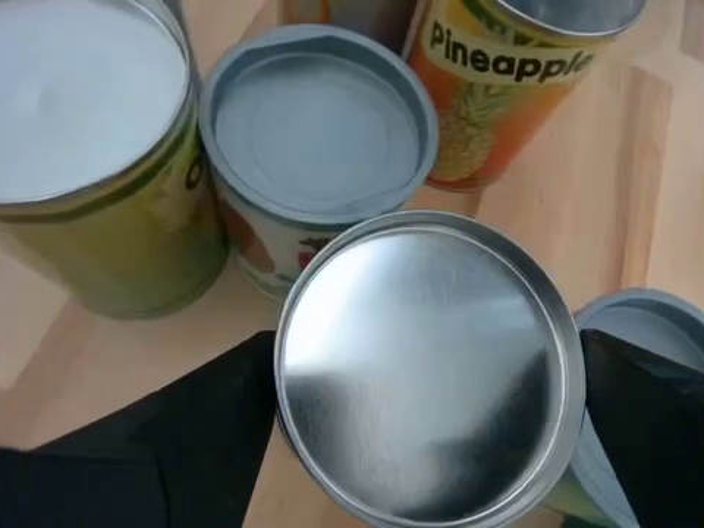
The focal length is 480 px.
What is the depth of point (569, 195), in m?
0.24
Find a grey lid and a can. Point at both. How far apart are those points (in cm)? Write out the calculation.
Grey lid: at (430, 374), depth ≈ 10.0 cm
Can: at (502, 56), depth ≈ 15.0 cm
Difference across the image ≈ 9.3 cm
Depth difference = 15.0 - 10.0 = 5.0 cm
Total distance = √(difference across the image² + depth difference²) = √(9.3² + 5.0²) = 10.6 cm
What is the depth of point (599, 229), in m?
0.24
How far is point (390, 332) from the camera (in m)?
0.10
